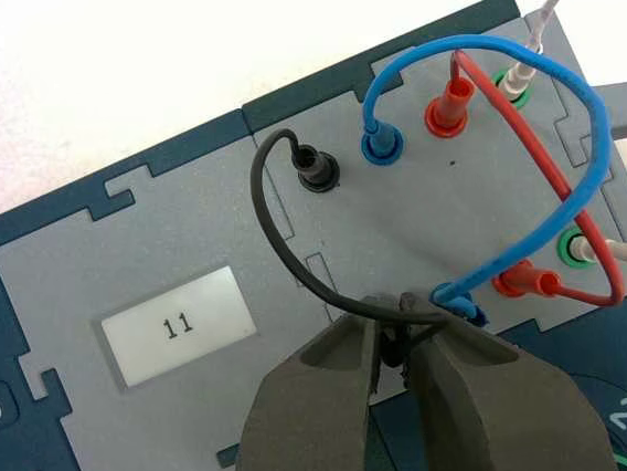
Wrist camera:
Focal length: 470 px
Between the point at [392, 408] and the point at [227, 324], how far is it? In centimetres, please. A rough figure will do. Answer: Approx. 6 cm
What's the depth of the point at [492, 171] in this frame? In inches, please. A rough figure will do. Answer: Approx. 6 in
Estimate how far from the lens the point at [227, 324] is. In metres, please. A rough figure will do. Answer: Approx. 0.16 m
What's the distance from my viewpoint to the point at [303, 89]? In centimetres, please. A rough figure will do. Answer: Approx. 16 cm
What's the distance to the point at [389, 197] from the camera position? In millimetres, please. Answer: Approx. 156 mm
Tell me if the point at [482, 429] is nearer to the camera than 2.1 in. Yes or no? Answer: No
